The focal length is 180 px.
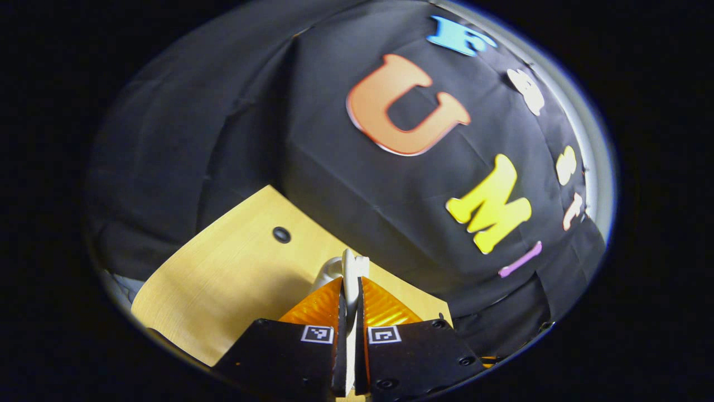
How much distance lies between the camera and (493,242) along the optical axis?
1.817ft

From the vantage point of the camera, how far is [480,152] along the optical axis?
422mm

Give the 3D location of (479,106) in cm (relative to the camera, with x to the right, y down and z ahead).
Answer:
(37.2, -33.5, 36.1)

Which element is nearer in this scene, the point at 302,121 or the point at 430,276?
the point at 302,121

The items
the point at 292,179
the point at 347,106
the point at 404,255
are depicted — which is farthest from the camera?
the point at 404,255

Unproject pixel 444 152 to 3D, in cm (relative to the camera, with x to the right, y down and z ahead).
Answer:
(24.7, -16.4, 43.6)

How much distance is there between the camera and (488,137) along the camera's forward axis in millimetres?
397

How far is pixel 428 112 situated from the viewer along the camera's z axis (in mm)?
390

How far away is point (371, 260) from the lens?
2.041 feet

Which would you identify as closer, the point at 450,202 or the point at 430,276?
the point at 450,202

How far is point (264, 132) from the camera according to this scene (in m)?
0.42

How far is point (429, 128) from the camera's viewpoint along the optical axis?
410mm

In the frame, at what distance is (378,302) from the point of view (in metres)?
0.09

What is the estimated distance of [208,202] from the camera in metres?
0.52

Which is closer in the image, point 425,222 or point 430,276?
point 425,222

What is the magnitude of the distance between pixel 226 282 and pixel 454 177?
0.62 meters

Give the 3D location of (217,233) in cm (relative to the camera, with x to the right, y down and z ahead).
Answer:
(-28.5, 6.7, 28.2)

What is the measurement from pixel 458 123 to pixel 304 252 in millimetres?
585

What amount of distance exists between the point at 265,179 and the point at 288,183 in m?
0.08

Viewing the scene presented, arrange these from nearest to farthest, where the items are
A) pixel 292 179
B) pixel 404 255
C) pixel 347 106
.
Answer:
pixel 347 106, pixel 292 179, pixel 404 255

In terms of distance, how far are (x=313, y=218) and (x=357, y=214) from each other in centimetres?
14.1

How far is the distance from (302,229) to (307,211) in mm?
71

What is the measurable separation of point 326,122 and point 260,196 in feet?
0.95
